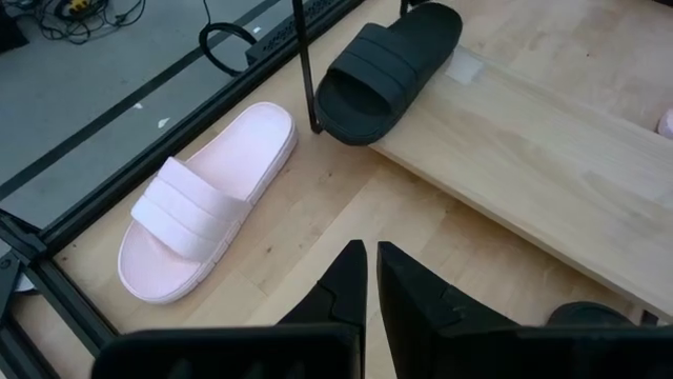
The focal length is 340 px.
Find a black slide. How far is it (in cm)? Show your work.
Pixel: (388, 68)
Edges: (352, 41), (418, 93)
Span in pixels = √((418 − 352)² + (93 − 41)²) = 84 px
Real span ≈ 9.0 cm
Depth = focal length × real span / span in pixels = 340 × 9.0 / 84 = 36.4 cm
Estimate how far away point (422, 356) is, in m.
0.07
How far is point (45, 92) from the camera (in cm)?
162.9
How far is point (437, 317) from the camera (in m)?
0.06
